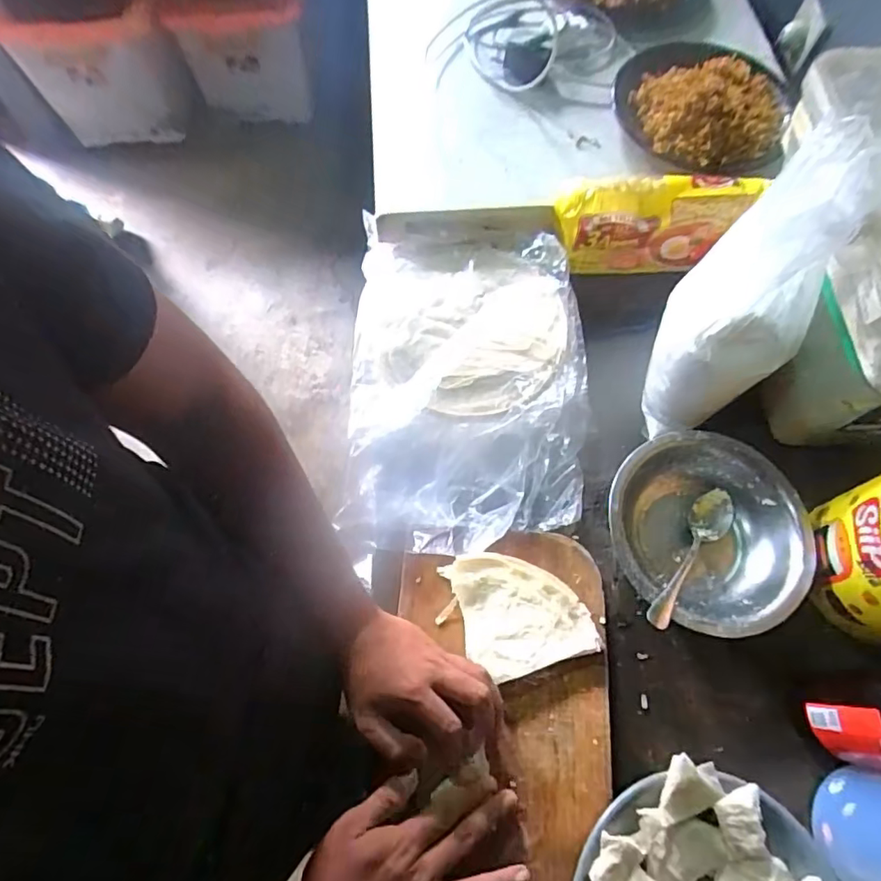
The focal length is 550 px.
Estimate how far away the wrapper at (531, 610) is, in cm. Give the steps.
Edge pixels: (487, 551), (529, 675)
Physical size ≈ 11.8 cm
Apparent size = √((529 − 487)² + (675 − 551)²) = 131 px
Distance = focal length × physical size ÷ apparent size = 550 × 11.8 ÷ 131 = 49.5 cm
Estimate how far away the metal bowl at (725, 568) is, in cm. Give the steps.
Edge pixels: (711, 432), (711, 637)
Physical size ≈ 19.8 cm
Apparent size = 637 − 432 = 205 px
Distance = focal length × physical size ÷ apparent size = 550 × 19.8 ÷ 205 = 53.1 cm
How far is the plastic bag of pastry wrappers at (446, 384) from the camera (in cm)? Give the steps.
Edge pixels: (455, 227), (455, 556)
Physical size ≈ 35.3 cm
Apparent size = 556 − 227 = 329 px
Distance = focal length × physical size ÷ apparent size = 550 × 35.3 ÷ 329 = 59.0 cm
